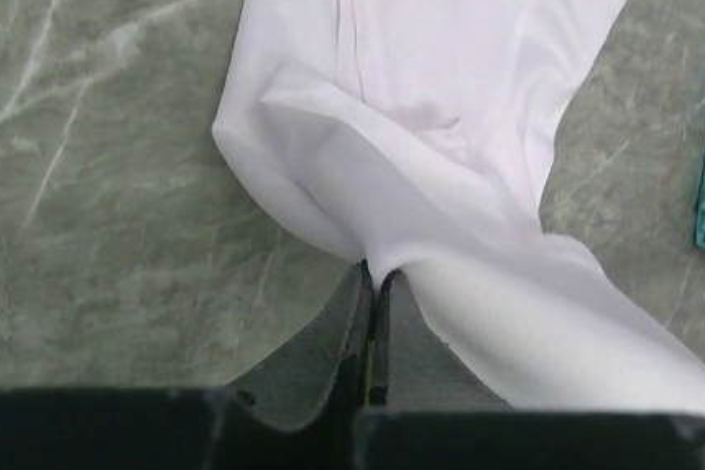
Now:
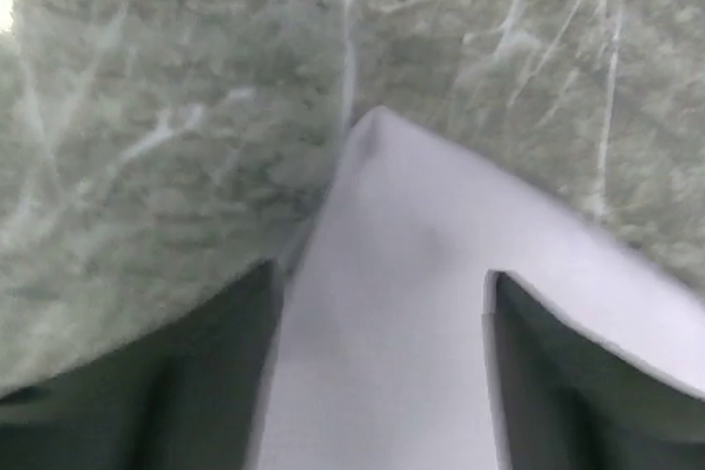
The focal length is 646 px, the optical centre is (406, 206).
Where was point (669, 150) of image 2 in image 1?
out of view
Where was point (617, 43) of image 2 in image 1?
out of view
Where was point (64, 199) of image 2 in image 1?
out of view
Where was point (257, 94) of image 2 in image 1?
out of view
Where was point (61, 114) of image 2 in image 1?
out of view
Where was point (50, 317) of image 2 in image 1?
out of view
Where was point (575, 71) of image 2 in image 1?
out of view
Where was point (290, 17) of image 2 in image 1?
out of view
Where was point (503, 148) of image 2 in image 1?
out of view
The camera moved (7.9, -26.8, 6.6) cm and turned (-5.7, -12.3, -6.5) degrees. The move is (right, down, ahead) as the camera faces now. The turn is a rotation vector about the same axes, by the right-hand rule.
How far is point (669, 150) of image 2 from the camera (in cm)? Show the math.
In image 1: out of view, so can't triangulate
Depth: about 26.9 cm
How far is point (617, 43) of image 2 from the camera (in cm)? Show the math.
In image 1: out of view, so can't triangulate
Depth: about 24.4 cm
